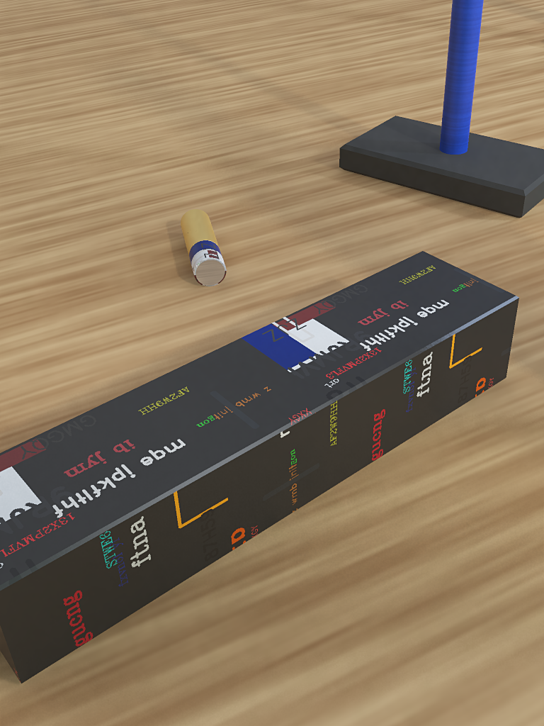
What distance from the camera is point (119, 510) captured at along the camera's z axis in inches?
8.44

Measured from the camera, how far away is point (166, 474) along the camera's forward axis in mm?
224

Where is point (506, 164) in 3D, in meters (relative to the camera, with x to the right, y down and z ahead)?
(0.120, -0.102, 0.431)

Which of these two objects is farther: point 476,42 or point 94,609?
point 476,42

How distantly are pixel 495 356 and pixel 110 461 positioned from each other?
0.474ft

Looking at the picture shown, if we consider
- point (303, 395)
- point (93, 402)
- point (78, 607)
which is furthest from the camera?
point (93, 402)

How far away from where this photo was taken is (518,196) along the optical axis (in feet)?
1.336

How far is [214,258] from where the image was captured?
364mm

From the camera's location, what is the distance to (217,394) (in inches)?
9.89

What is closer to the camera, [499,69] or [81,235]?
[81,235]

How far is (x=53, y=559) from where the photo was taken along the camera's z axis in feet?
0.665

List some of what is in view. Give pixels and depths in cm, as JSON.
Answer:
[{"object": "battery", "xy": [202, 248], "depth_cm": 37.1}]

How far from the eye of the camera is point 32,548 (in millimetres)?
205

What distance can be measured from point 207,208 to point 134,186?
51 millimetres

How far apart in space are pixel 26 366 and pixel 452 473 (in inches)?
6.61

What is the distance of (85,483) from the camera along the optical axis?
0.223 meters

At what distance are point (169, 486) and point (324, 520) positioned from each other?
5.9 cm

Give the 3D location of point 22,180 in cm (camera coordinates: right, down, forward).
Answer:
(-14.0, -10.2, 47.3)
